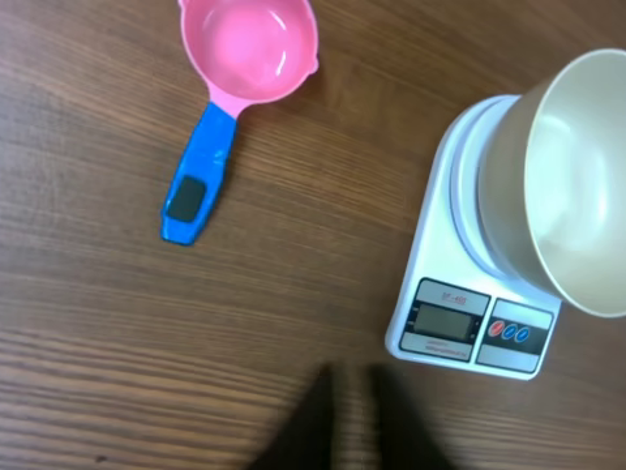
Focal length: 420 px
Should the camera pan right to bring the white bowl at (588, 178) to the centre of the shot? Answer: yes
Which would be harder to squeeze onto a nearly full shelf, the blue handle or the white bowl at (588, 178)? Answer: the white bowl
